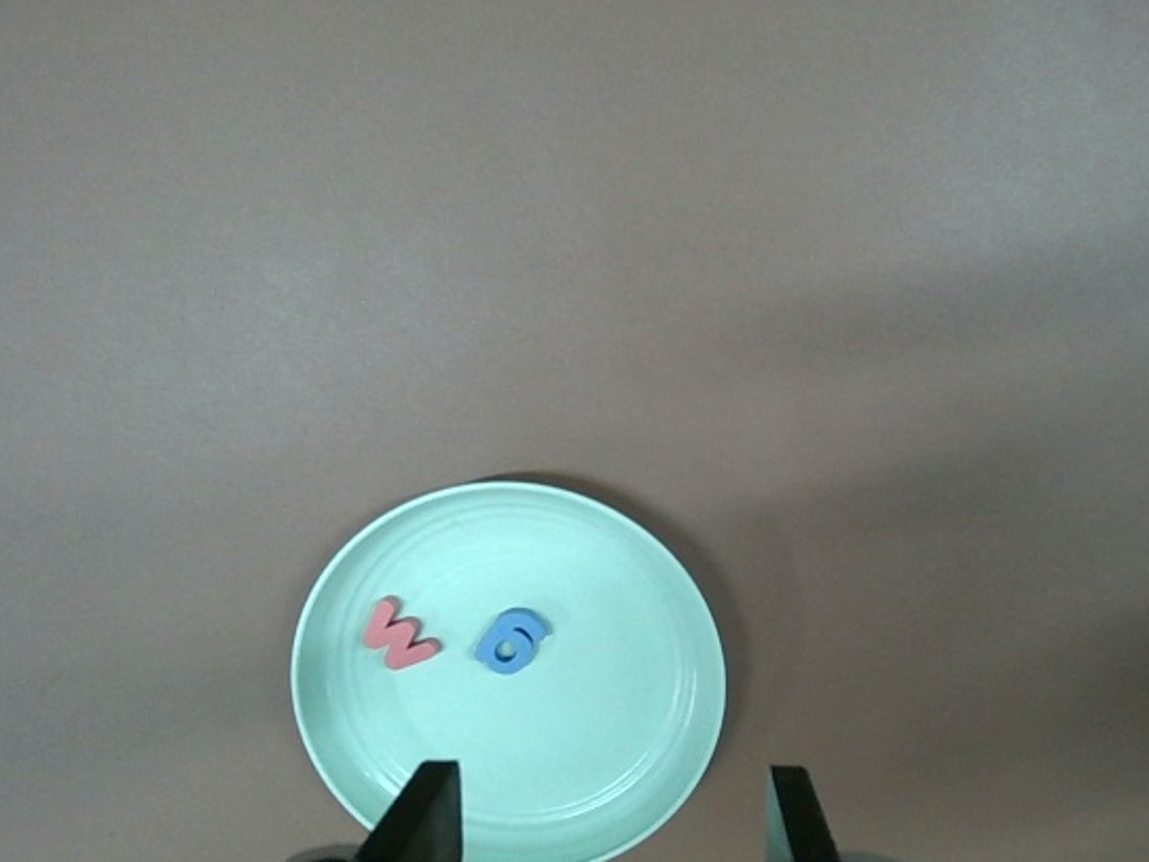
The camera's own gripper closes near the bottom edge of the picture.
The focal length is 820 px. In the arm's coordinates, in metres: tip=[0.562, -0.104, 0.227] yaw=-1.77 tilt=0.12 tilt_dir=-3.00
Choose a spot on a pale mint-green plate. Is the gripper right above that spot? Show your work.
Pale mint-green plate: at (580, 750)
Where the gripper would land: (622, 553)
Gap right in the picture ≈ -0.024 m
Gap up in the picture ≈ -0.104 m
Picture right, in the arm's axes = (cos(yaw), sin(yaw)) = (cos(-1.77), sin(-1.77)) = (-0.198, -0.980)
Picture up, in the arm's axes = (-sin(yaw), cos(yaw)) = (0.980, -0.198)
Move = gap right * picture right + gap up * picture up = -0.024 * (-0.198, -0.980) + (-0.104) * (0.980, -0.198) = (-0.097, 0.044) m
Goal = tip + move = (0.562, -0.104) + (-0.097, 0.044) = (0.465, -0.060) m
Length of the move = sqrt((-0.097)^2 + 0.044^2) = 0.107 m
Lined up (within 0.02 m)? 0.107 >= 0.02, so no
